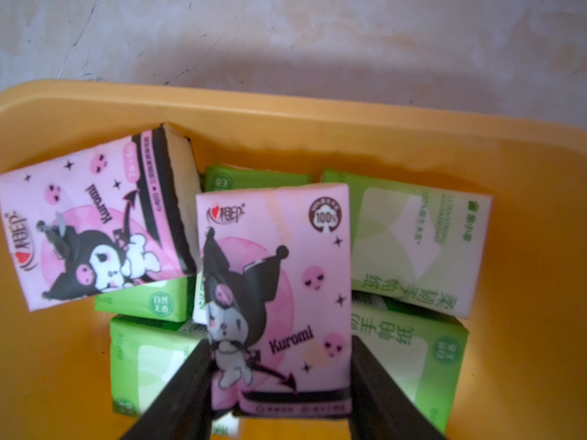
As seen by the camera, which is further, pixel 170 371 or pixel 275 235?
pixel 170 371

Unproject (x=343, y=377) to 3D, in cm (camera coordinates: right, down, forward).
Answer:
(1.5, 4.6, 7.9)

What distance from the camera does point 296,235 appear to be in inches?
3.03

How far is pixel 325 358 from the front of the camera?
0.258 ft

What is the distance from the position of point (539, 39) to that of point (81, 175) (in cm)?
22.4

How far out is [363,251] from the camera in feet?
0.34

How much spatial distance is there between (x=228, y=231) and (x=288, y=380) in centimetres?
4.7

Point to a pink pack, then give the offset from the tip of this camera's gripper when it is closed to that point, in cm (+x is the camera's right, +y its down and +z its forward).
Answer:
[94,220], offset (-6.9, -4.9, -0.8)

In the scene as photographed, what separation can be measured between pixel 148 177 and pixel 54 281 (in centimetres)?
5.5

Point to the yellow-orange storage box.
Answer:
[265, 103]

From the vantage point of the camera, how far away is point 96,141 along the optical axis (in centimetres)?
9.7

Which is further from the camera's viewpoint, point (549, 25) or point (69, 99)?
point (549, 25)

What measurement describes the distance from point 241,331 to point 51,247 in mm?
82

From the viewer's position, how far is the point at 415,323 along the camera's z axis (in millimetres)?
109

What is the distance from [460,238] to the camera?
0.10 m

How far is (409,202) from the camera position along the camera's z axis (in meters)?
0.10

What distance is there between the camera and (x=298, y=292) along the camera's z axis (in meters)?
0.08

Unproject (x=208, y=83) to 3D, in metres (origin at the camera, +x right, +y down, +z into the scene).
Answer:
(-0.050, -0.074, 0.139)

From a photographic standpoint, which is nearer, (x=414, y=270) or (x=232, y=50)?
(x=414, y=270)
